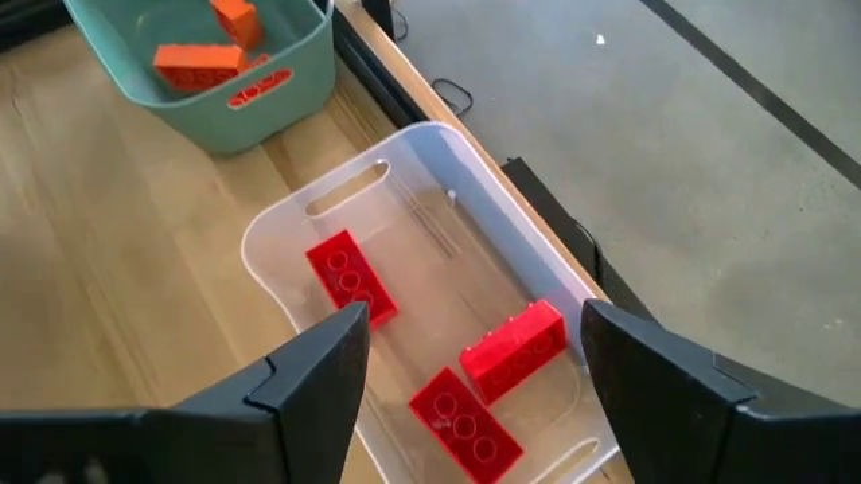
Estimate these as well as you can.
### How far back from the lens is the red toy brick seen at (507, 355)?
9.8 inches

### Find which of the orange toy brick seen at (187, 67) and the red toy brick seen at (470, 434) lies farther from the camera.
the orange toy brick

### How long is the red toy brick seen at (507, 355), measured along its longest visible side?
2.5 inches

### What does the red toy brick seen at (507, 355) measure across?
1.3 inches

